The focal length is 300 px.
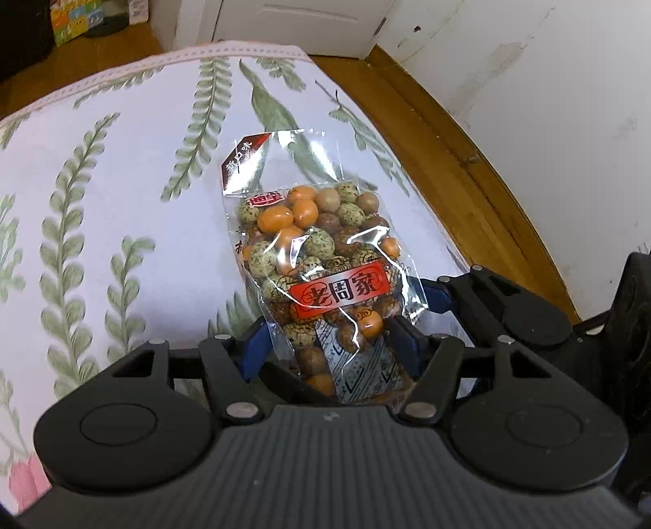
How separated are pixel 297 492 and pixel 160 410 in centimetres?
3.6

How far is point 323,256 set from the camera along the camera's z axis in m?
0.15

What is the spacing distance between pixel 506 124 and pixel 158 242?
4.314ft

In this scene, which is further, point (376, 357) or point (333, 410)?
point (376, 357)

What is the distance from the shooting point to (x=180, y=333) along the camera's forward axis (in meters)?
0.15

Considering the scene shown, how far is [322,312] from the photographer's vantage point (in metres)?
0.14

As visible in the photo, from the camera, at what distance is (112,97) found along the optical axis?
0.19 meters

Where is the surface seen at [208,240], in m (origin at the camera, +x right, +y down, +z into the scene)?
(-0.073, -0.007, 0.177)

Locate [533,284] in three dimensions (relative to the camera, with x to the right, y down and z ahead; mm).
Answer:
(913, 148, 1124)

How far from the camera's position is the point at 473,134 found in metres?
1.16

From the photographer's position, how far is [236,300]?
0.17 m

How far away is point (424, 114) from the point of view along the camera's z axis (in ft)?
4.26

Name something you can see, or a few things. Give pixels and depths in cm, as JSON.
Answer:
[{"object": "wooden floor", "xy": [434, 171], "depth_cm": 115.0}, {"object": "fern-print bed sheet", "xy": [121, 162], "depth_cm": 17.2}]

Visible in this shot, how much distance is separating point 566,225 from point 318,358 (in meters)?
1.33

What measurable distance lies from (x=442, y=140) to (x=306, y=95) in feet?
3.94

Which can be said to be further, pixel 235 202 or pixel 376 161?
pixel 376 161

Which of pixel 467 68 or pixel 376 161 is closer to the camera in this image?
pixel 376 161

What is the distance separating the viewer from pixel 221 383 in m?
0.07
